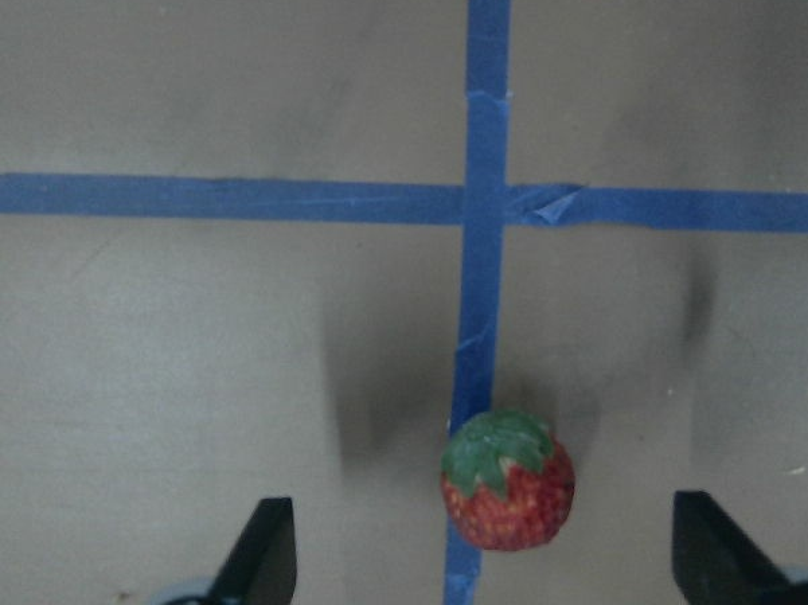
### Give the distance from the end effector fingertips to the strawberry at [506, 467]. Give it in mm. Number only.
27

